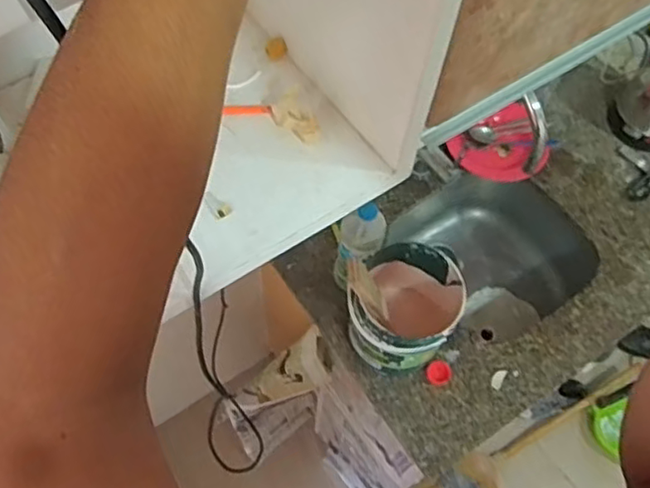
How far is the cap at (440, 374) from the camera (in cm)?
113.2
